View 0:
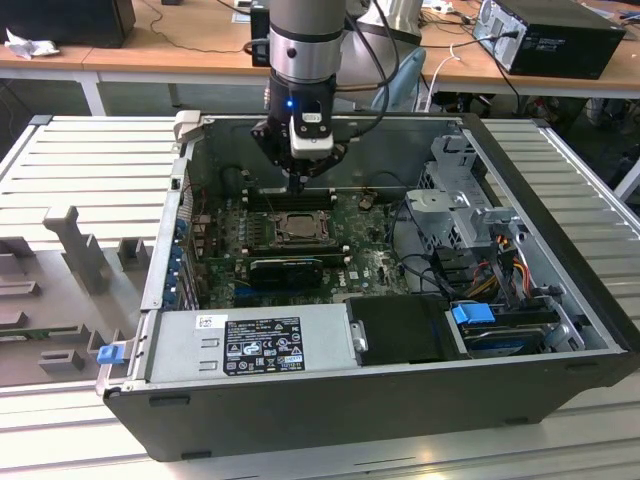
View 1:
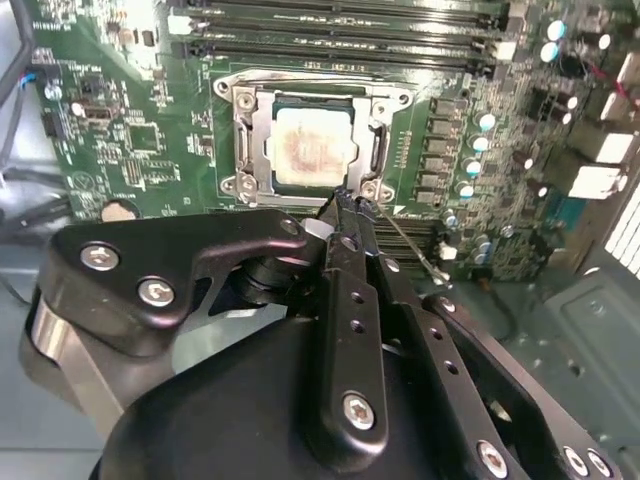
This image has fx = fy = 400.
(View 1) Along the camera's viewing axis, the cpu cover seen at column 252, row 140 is 21.2 centimeters out.
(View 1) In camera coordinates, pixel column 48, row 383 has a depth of 7.7 centimeters.
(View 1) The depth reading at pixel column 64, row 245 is 6.8 centimeters.
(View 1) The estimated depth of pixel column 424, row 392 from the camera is 7.8 centimeters.
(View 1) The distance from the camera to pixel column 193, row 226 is 9.1 centimeters.
